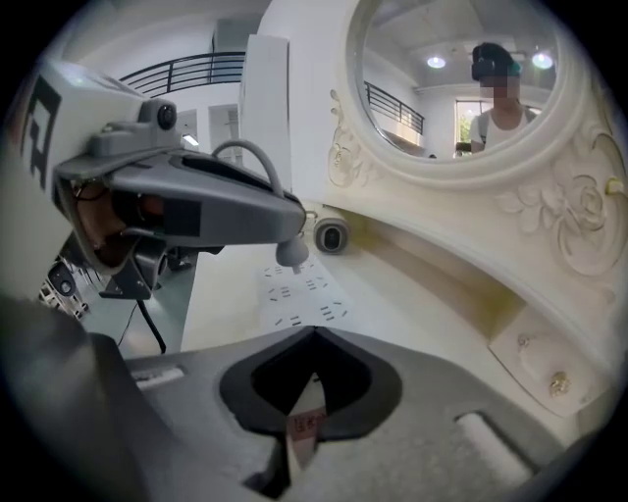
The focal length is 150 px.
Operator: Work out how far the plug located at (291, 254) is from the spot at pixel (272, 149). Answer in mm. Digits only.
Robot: 944
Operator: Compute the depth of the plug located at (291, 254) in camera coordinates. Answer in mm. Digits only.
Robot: 106
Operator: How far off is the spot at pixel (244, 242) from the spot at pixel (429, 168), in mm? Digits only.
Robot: 297
